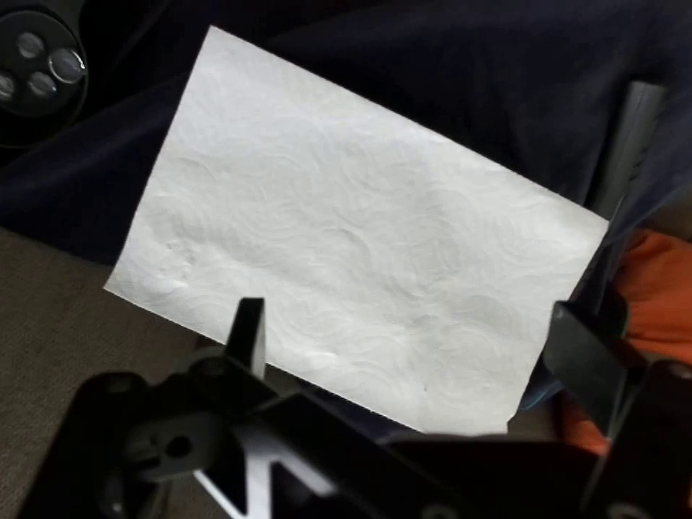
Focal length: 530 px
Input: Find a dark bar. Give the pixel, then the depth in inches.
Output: (628, 143), 14.7 in
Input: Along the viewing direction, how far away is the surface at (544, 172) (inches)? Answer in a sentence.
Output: The range from the camera to the surface at (544, 172) is 14.3 in.
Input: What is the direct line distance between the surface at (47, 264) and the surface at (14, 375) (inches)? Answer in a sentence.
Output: The estimated distance from the surface at (14, 375) to the surface at (47, 264) is 3.0 in.
